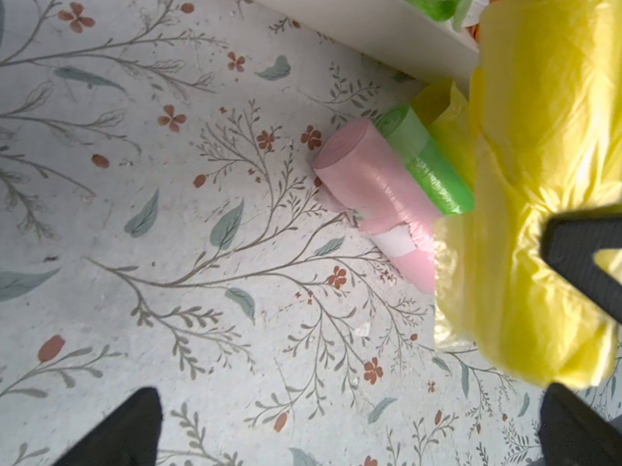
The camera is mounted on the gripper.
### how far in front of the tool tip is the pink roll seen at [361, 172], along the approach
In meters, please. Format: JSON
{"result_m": 0.156}

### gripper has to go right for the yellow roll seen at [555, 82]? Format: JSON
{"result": true}

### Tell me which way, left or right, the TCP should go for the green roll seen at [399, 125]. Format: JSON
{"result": "right"}

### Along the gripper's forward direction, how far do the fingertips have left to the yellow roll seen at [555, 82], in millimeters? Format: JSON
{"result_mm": 60}

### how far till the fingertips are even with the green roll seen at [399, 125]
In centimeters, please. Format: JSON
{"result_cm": 20.4}

